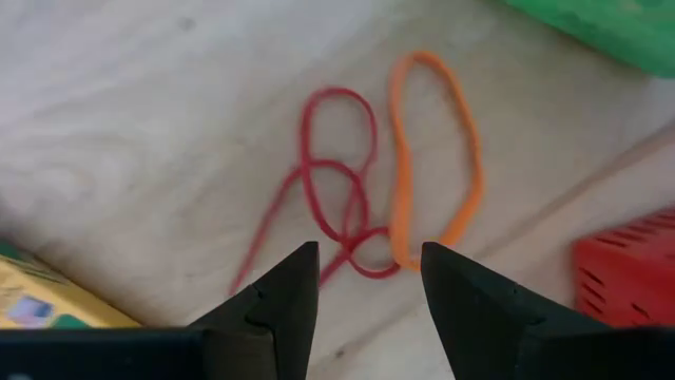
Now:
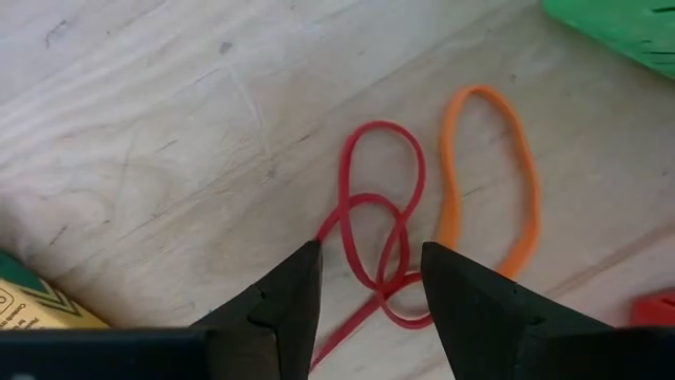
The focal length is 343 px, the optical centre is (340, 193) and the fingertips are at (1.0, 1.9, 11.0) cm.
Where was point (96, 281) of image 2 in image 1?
[77, 250]
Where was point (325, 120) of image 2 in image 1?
[284, 89]
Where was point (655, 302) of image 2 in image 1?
[594, 242]
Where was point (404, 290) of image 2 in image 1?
[367, 244]
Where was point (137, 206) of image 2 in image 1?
[113, 178]
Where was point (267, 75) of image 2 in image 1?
[228, 49]
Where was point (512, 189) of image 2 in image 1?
[457, 146]
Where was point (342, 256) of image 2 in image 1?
[308, 214]
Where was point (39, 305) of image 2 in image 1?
[23, 274]
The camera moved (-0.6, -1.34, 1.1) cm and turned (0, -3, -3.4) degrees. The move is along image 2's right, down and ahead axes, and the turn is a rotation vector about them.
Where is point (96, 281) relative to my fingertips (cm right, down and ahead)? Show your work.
Same point in image 1: (77, 250)
Lens distortion: small
With the camera's turn undone = (77, 250) rotated by (0, 3, 3.4) degrees = (102, 233)
Parallax in y = 233 - 281 = -48 px
Pixels from centre = 233 - 193 = 40 px
Depth = (focal length × move down - pixels from centre × move ahead) / parallax = (343 × (-1.34) - 40 × 1.1) / (-48) = (-459.62 - 44) / (-48) = -503.62 / (-48) = 10.5 cm
Right of the camera = (x - centre x) × depth / focal length = (96 - 340) × 10.5 / 343 = -7.5 cm
Down from the camera = (y - centre y) × depth / focal length = (281 - 193) × 10.5 / 343 = 2.7 cm
From the fingertips = (right, down, depth) - fingertips = (-7.5, 2.7, 10.5) - (1.0, 1.9, 11.0) = (-8.5, 0.8, -0.5) cm
Between the fingers? no
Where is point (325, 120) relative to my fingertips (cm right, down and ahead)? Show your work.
Same point in image 1: (284, 89)
Lens distortion: small
With the camera's turn undone = (284, 89) rotated by (0, 3, 3.4) degrees = (308, 87)
Parallax in y = 87 - 120 = -33 px
Pixels from centre = 87 - 193 = -106 px
Depth = (focal length × move down - pixels from centre × move ahead) / parallax = (343 × (-1.34) - (-106) × 1.1) / (-33) = (-459.62 - (-116.6)) / (-33) = -343.02 / (-33) = 10.4 cm
Right of the camera = (x - centre x) × depth / focal length = (325 - 340) × 10.4 / 343 = -0.5 cm
Down from the camera = (y - centre y) × depth / focal length = (120 - 193) × 10.4 / 343 = -2.2 cm
From the fingertips = (right, down, depth) - fingertips = (-0.5, -2.2, 10.4) - (1.0, 1.9, 11.0) = (-1.5, -4.1, -0.6) cm
Between the fingers? no
